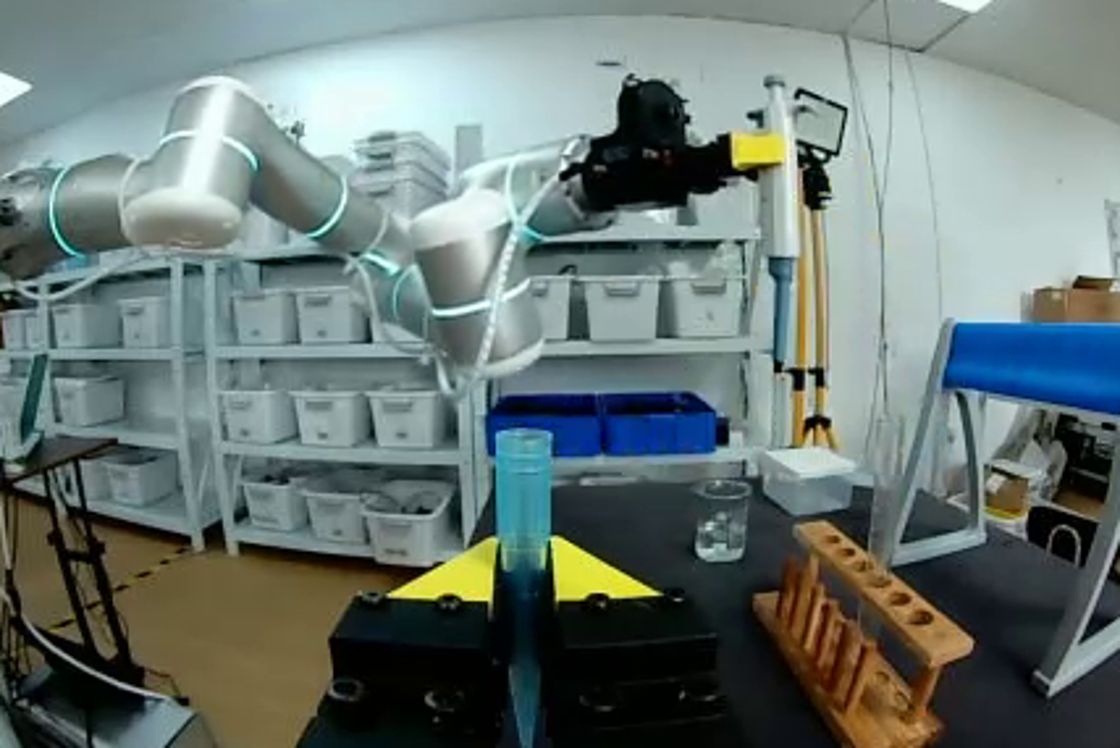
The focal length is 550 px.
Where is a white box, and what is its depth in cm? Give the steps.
Pixel: (617, 300)
Edges: (588, 308), (657, 308)
Size in pixels = 657 - 588 = 69 px
Actual size ≈ 24.4 cm
Depth = focal length · actual size / size in pixels = 550 · 24.4 / 69 = 194.5 cm
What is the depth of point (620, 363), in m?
2.550
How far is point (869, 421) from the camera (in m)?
2.446
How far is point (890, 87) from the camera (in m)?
2.367
